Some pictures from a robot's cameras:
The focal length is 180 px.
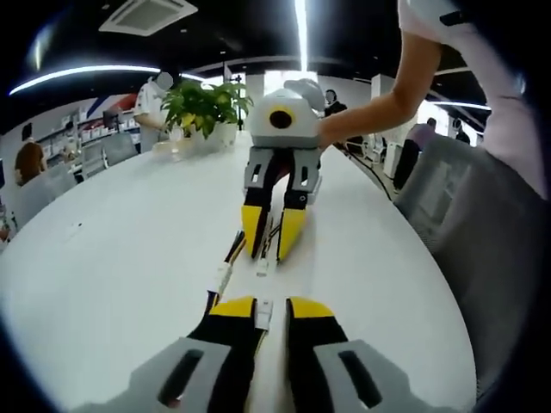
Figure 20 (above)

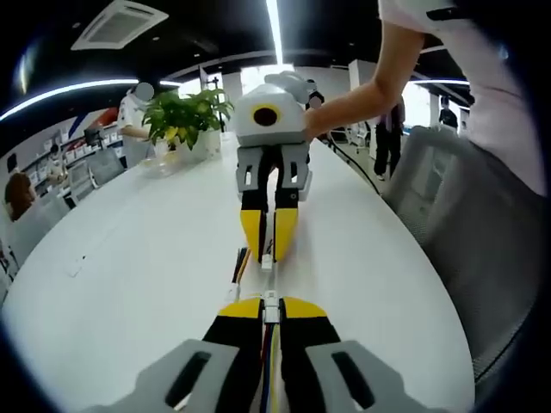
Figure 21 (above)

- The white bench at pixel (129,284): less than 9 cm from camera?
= no
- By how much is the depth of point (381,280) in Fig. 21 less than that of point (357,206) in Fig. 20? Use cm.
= 11.7
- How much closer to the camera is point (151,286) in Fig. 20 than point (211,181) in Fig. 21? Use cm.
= 32.2
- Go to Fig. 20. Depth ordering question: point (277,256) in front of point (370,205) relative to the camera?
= yes
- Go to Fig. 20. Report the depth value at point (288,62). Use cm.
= 404.8
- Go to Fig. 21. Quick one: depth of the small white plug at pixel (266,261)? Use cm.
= 15.3
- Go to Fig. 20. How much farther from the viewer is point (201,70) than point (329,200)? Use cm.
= 393.3
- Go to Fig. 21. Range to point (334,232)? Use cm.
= 24.4
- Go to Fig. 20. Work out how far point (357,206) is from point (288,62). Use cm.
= 589.3
